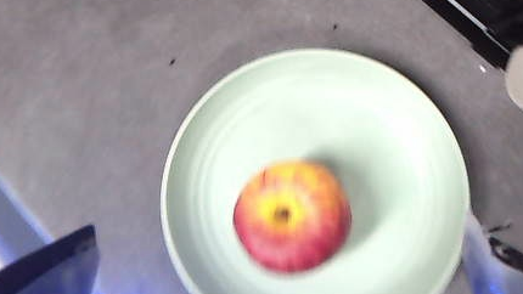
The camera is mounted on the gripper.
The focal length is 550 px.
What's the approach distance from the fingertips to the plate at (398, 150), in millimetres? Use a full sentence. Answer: The along-axis distance from the fingertips to the plate at (398, 150) works out to 226 mm.
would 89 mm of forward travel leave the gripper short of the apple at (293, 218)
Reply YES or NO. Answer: YES
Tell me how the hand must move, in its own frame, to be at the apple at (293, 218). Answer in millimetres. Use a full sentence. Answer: Move the gripper 5 mm to the right, 84 mm down and 157 mm forward.
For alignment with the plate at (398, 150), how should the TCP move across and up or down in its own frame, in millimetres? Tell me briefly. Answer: It's 77 mm to the right and 71 mm down.
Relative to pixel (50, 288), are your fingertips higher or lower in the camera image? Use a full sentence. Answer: In the camera image, the fingertips appear higher than pixel (50, 288).
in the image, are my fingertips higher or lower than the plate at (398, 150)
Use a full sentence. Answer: In the image, the fingertips appear lower than the plate at (398, 150).
